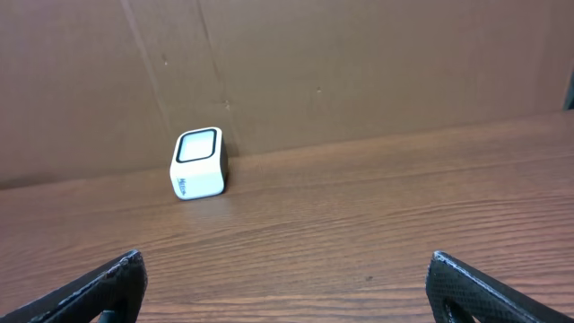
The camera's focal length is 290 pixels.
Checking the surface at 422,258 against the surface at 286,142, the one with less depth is the surface at 422,258.
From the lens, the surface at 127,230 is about 46.6 centimetres away.
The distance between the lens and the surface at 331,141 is 62.5 centimetres.
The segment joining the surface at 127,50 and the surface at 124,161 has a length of 25.6 centimetres.
